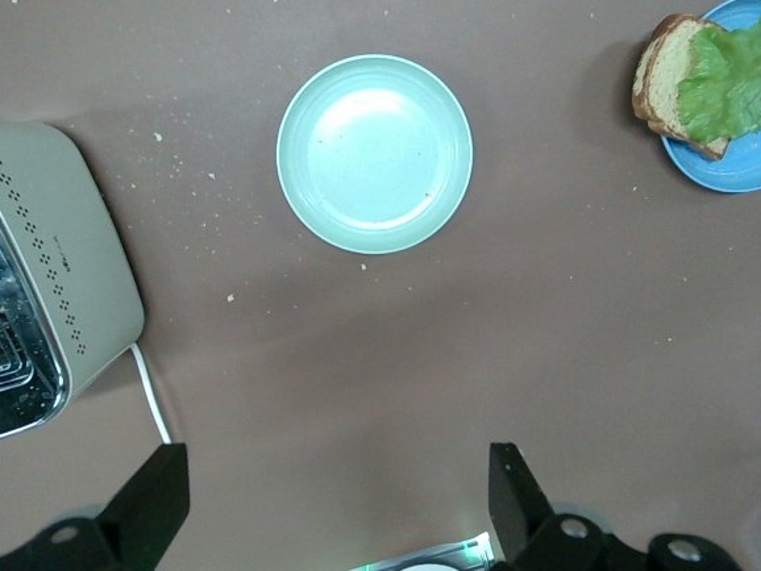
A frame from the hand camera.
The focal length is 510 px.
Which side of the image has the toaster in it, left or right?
Left.
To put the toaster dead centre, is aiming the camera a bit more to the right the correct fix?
No.
